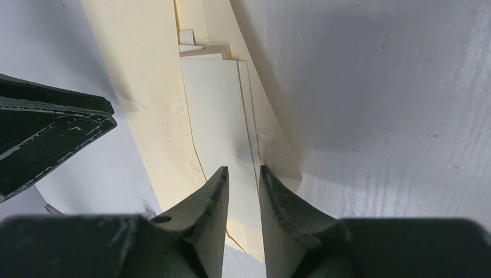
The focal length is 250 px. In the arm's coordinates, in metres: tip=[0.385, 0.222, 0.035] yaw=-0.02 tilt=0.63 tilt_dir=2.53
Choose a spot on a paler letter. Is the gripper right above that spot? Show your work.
Paler letter: at (215, 110)
Going straight down, the gripper lands at: (255, 159)
Offset right in the image: about -0.030 m
Offset up in the image: about 0.027 m
Image right, in the arm's axes = (cos(yaw), sin(yaw)) = (cos(-0.02), sin(-0.02)) = (1.000, -0.020)
Image up, in the arm's axes = (-sin(yaw), cos(yaw)) = (0.020, 1.000)
Move = offset right * image right + offset up * image up = -0.030 * (1.000, -0.020) + 0.027 * (0.020, 1.000) = (-0.029, 0.028) m
New position = tip + move = (0.385, 0.222) + (-0.029, 0.028) = (0.356, 0.250) m
Distance to move = sqrt((-0.029)^2 + 0.028^2) = 0.040 m
Lined up (within 0.02 m)? 0.040 >= 0.02, so no
